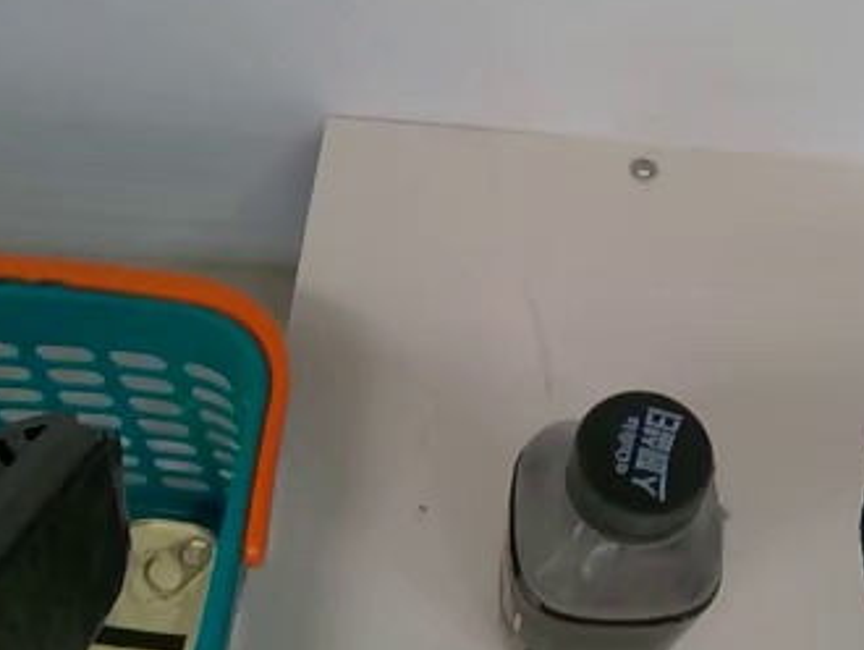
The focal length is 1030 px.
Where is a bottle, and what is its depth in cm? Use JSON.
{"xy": [613, 517], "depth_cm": 27.0}
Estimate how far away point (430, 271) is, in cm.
50.3
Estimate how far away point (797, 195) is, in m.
0.56
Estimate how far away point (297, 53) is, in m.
0.51
